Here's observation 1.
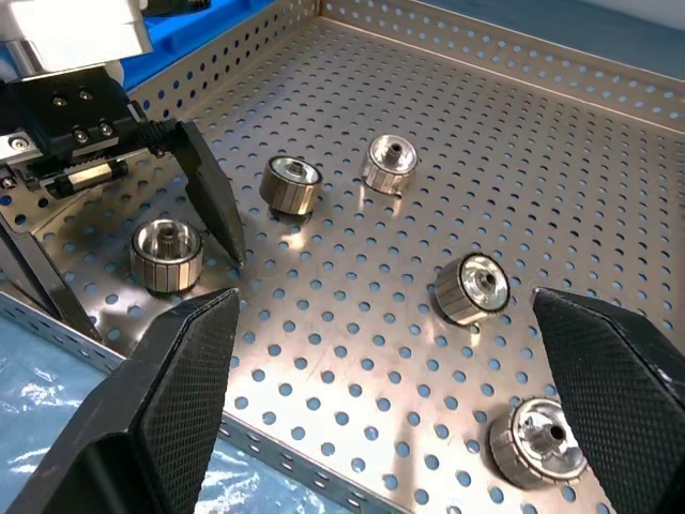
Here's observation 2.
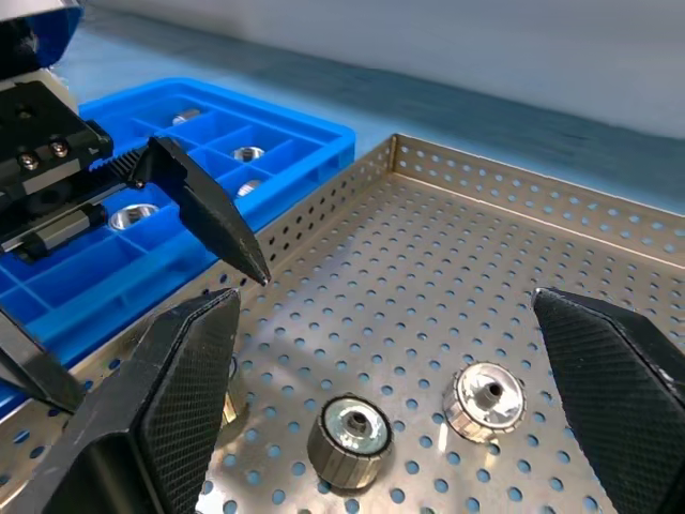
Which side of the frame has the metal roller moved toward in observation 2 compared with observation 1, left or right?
Right.
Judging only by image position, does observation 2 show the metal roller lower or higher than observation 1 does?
Lower.
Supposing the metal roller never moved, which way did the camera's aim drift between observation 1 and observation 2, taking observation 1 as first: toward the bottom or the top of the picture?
The top.
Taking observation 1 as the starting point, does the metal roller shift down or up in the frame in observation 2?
Down.
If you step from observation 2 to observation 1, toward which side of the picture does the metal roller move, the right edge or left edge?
Left edge.
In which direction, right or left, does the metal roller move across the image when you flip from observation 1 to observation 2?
Right.
